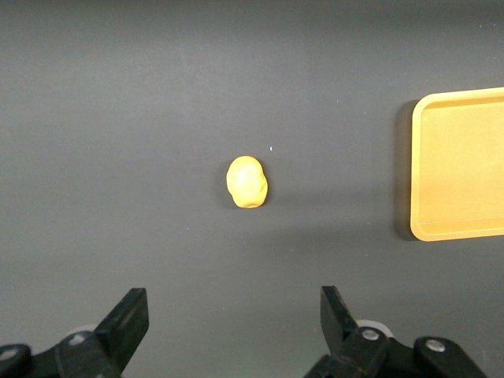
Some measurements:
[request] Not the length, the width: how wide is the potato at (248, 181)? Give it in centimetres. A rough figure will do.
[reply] Probably around 7cm.
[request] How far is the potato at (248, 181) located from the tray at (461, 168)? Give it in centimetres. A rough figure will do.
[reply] The distance is about 39cm.
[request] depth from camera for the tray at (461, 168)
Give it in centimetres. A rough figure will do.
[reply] Approximately 56cm.
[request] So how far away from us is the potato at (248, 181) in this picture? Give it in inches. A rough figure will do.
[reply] It's roughly 20in from the lens.
